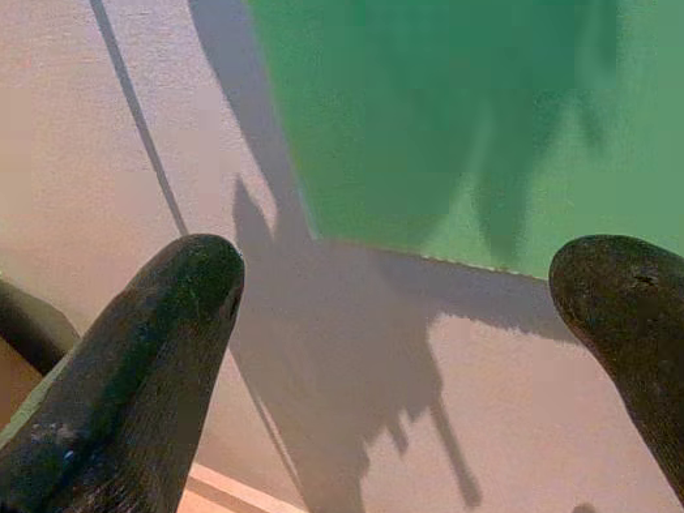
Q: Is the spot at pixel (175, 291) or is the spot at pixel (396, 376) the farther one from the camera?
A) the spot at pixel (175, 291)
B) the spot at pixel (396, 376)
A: B) the spot at pixel (396, 376)
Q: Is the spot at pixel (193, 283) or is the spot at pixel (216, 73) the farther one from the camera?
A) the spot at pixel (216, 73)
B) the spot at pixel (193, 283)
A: A) the spot at pixel (216, 73)
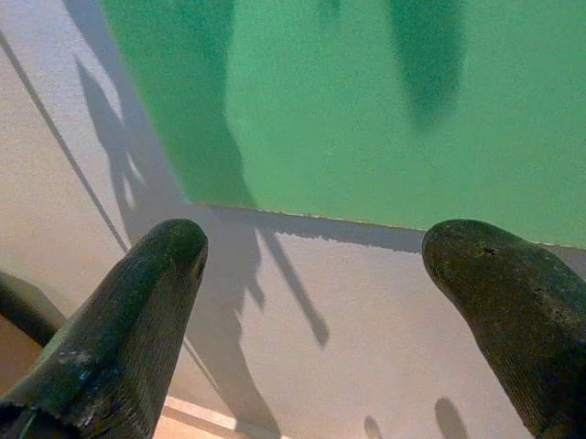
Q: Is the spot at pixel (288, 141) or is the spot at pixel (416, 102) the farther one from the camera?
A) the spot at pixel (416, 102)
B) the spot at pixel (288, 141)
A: B) the spot at pixel (288, 141)
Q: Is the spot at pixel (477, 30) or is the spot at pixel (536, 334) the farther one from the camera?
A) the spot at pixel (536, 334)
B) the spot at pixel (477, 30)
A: B) the spot at pixel (477, 30)
